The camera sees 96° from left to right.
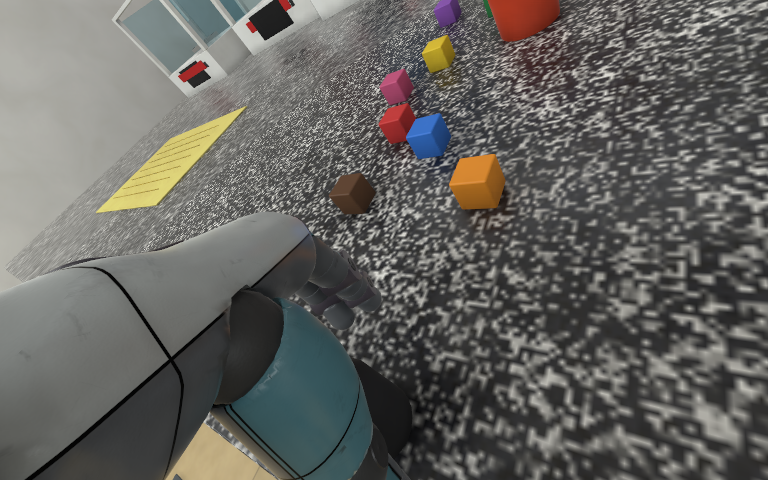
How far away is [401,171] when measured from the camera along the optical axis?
1.324ft

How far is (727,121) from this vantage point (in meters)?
0.236

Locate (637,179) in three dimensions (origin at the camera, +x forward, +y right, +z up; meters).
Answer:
(0.243, 0.177, 0.042)

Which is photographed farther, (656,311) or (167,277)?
(656,311)

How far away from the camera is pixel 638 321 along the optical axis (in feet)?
0.624

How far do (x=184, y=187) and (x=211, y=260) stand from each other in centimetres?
89.4

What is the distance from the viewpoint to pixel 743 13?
288 mm

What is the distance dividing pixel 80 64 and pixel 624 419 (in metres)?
3.117

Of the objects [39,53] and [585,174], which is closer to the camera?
[585,174]

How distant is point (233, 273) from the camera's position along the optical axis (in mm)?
95

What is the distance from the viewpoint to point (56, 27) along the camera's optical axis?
2.114 metres

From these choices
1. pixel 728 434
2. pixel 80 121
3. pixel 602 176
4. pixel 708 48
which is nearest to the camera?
pixel 728 434

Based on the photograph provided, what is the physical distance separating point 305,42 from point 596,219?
128.7 centimetres

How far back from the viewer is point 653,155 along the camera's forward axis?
24.9cm

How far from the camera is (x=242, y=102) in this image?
3.769 ft

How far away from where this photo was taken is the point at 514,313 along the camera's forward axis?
229 millimetres

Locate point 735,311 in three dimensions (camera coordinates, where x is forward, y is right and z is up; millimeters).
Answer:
(172, 173, -35)

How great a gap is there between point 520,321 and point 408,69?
49.9 cm

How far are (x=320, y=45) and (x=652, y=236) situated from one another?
1109 millimetres

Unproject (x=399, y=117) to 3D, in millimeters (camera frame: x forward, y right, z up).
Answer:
(418, 19, 147)

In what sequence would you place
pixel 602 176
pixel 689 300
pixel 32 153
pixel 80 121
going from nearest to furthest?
1. pixel 689 300
2. pixel 602 176
3. pixel 32 153
4. pixel 80 121

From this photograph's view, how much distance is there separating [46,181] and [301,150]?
2.405 m

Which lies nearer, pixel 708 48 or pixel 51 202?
pixel 708 48
